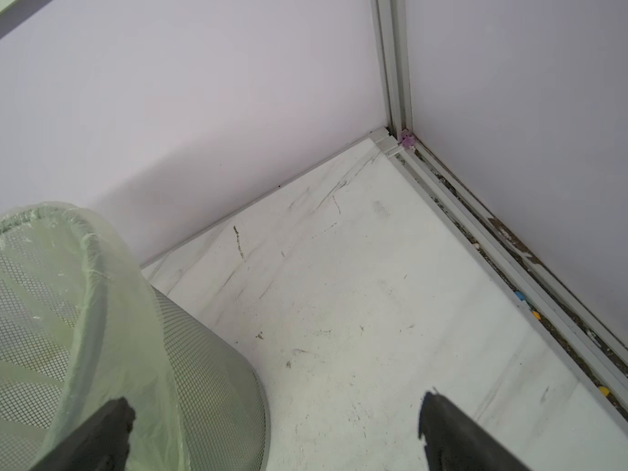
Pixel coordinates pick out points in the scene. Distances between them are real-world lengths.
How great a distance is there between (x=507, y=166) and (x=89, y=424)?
0.449 m

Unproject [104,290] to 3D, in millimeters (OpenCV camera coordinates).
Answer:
(-115, 28, 154)

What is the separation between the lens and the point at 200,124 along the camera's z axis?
440 mm

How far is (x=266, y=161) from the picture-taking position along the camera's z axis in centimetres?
53.2

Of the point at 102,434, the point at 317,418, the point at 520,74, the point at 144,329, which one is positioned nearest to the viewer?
the point at 102,434

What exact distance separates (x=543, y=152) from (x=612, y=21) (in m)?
0.125

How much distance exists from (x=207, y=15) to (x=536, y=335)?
19.13 inches

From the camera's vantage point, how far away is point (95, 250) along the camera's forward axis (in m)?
0.167

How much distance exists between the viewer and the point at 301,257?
465 millimetres

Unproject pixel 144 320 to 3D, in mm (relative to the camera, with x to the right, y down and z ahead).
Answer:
(-106, 49, 178)

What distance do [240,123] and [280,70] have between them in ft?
0.302

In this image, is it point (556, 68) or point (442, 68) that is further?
point (442, 68)

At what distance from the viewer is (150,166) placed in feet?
1.479

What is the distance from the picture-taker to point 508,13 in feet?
0.978

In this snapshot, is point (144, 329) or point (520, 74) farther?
point (520, 74)

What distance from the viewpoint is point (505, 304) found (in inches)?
14.39

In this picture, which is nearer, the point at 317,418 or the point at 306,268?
the point at 317,418

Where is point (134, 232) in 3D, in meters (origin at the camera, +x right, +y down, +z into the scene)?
(-0.331, -0.005, 0.524)

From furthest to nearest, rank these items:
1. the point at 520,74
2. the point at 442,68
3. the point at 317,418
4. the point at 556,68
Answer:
1. the point at 442,68
2. the point at 317,418
3. the point at 520,74
4. the point at 556,68

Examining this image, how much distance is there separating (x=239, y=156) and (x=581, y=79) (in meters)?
0.405

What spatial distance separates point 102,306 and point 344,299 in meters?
0.308

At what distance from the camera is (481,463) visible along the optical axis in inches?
2.91

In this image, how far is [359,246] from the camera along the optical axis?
1.470ft
